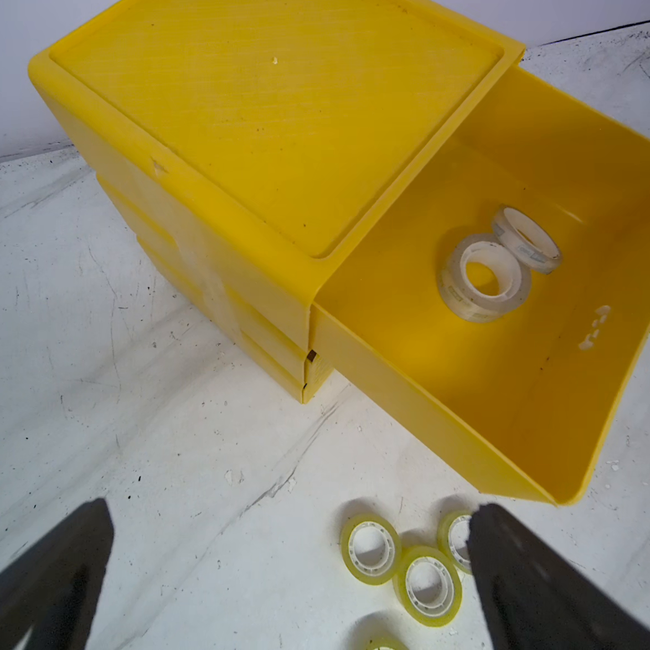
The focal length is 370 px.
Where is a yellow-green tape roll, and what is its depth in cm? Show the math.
Pixel: (371, 549)
Edge pixels: (342, 555), (400, 543)
Span in pixels = √((400 − 342)² + (555 − 543)²) = 59 px
Actual span ≈ 4.6 cm
Depth = focal length × actual span ÷ span in pixels = 370 × 4.6 ÷ 59 = 28.8 cm
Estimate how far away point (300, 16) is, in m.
0.217
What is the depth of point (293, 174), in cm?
17.4
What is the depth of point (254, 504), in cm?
32.2
